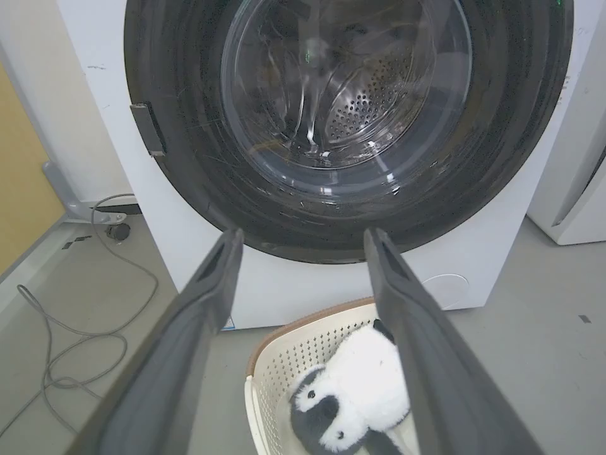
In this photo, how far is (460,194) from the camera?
425 millimetres

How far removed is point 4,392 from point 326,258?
73.9 cm

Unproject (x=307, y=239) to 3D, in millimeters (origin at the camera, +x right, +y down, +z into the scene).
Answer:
(5, 19, 468)

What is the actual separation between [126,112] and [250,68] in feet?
0.531

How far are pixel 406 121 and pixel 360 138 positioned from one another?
0.070 meters

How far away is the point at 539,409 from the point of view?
0.506 metres

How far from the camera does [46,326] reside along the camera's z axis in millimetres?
757

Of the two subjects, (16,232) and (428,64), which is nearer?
(428,64)

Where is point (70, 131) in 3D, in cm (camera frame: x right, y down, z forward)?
(-71.1, -29.2, 92.2)

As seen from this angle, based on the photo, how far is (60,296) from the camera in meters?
0.835

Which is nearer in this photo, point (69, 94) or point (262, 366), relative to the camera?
point (262, 366)

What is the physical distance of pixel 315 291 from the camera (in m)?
0.588

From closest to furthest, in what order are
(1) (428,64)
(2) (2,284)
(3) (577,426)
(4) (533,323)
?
(1) (428,64)
(3) (577,426)
(4) (533,323)
(2) (2,284)

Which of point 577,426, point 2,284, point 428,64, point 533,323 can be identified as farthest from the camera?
point 2,284

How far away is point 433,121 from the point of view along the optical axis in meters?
0.424

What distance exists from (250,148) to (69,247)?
0.931 m

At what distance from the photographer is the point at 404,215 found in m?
0.450

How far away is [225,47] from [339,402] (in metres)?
0.503

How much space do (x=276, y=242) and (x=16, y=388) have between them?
666mm

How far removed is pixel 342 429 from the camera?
44.3 cm

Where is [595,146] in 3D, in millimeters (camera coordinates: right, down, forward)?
(661, -182, 646)

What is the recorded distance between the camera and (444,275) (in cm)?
57.8
